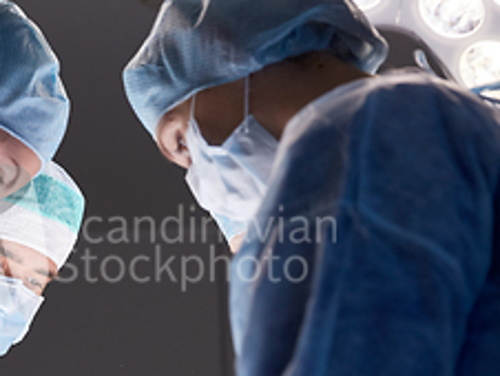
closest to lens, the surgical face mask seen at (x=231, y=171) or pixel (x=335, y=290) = pixel (x=335, y=290)
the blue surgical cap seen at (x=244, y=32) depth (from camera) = 5.7 ft
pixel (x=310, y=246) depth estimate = 4.8 ft
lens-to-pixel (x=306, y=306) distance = 4.7 ft
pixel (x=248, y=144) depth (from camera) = 5.6 ft
